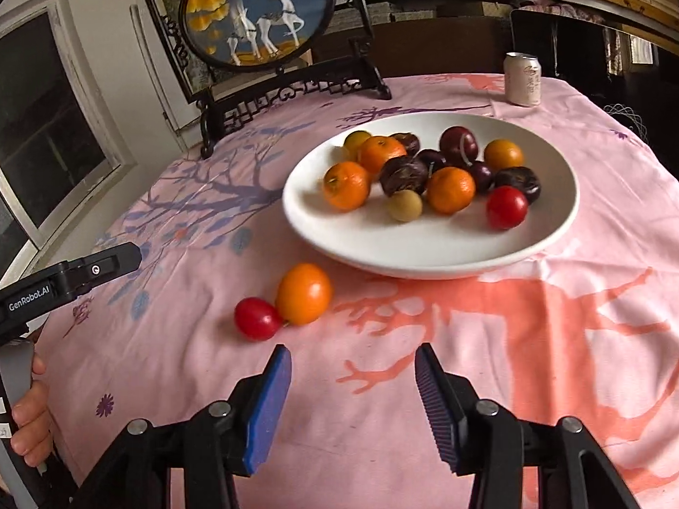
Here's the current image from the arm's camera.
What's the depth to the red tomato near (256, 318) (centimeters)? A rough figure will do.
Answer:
It's about 18 cm away.
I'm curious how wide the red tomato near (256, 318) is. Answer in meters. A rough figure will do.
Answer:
Approximately 0.03 m.
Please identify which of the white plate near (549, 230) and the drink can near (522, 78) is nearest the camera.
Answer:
The white plate is the nearer one.
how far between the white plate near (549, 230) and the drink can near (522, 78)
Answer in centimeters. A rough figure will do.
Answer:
Looks like 36 cm.
